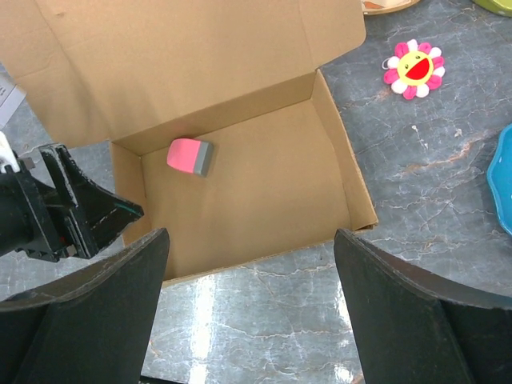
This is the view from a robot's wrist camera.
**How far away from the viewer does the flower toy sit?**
Looks like 362 millimetres.

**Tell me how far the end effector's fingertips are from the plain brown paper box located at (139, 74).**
My estimate: 272 millimetres.

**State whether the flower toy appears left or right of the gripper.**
Right, that's it.

